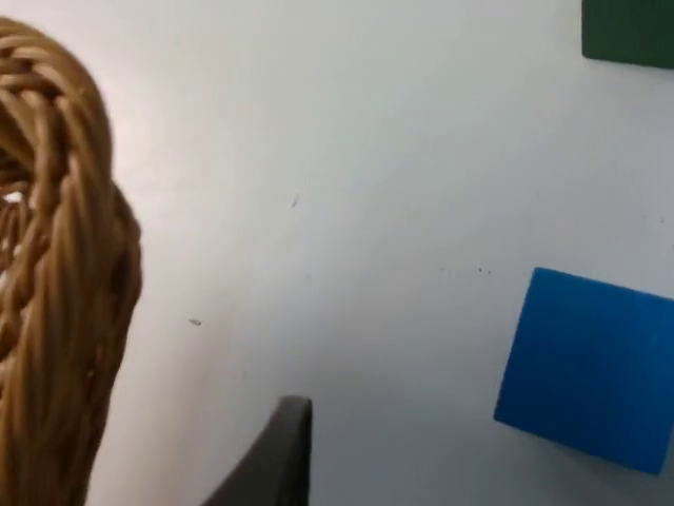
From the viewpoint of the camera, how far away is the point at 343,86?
12.01 inches

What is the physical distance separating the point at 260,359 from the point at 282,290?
0.03m

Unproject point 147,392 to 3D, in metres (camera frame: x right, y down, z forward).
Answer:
(-0.089, 0.058, 0.306)

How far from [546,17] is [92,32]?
250 millimetres

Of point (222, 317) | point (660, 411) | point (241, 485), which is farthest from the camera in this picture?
point (222, 317)

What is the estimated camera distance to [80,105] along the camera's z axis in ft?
0.46

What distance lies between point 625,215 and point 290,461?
204 millimetres

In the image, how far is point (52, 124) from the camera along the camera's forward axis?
5.55 inches

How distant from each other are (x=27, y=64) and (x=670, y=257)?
0.22 meters

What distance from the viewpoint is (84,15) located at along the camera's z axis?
1.237 ft

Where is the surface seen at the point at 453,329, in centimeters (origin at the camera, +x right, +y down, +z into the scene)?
(4.8, 2.4, 26.1)

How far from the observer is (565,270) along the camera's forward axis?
0.25m

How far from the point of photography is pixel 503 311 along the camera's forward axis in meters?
0.26

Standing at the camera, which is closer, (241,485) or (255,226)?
(241,485)

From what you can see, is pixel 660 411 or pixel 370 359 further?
pixel 370 359

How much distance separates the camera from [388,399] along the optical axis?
0.27m

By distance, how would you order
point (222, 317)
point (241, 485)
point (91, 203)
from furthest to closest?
point (222, 317) > point (91, 203) > point (241, 485)

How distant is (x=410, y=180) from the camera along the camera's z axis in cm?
28.3

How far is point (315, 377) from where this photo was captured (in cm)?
27.8

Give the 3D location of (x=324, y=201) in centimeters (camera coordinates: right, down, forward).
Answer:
(-0.5, -3.2, 29.5)

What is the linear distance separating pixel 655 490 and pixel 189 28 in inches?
12.01

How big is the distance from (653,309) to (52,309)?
0.16 m

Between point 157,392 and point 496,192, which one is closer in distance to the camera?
point 496,192
